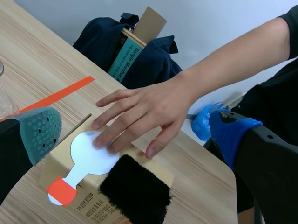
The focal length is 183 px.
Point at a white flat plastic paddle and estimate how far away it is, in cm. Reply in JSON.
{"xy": [91, 156], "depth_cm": 24.9}
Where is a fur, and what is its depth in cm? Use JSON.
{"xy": [135, 191], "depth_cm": 24.3}
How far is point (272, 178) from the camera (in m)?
0.070
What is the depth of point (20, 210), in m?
0.254
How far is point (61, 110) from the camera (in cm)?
39.5
